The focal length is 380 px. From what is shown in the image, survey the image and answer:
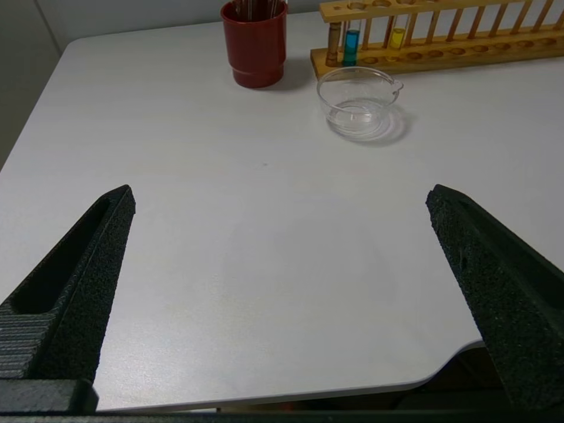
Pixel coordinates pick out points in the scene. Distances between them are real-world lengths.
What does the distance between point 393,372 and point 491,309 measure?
0.197 m

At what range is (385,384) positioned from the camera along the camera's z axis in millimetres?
263

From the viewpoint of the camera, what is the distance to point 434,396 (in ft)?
0.837

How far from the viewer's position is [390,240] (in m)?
0.338

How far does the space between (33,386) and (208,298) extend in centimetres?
25.2

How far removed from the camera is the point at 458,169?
39.0cm

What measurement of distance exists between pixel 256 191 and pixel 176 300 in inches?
5.26

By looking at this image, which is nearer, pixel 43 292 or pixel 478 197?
pixel 43 292

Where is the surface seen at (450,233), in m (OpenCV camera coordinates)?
(0.049, 0.006, 0.114)

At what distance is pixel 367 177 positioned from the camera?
0.389m

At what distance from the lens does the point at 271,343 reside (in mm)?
282

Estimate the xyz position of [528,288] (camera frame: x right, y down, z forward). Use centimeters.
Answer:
(5.1, 1.6, 8.3)

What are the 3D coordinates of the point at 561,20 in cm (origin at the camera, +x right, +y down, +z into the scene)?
(35.7, -24.5, 51.1)

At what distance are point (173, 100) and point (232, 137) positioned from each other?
4.61 inches

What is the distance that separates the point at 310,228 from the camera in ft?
1.146

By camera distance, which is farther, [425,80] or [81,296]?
[425,80]

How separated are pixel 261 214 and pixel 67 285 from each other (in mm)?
283

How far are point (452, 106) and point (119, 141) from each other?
394 mm

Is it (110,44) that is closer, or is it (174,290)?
(174,290)

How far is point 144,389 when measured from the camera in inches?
10.29

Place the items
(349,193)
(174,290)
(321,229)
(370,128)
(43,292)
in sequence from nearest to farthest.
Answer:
(43,292)
(174,290)
(321,229)
(349,193)
(370,128)

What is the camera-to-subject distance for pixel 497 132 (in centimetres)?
42.5

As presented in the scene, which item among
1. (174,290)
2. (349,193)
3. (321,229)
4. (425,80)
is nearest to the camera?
(174,290)
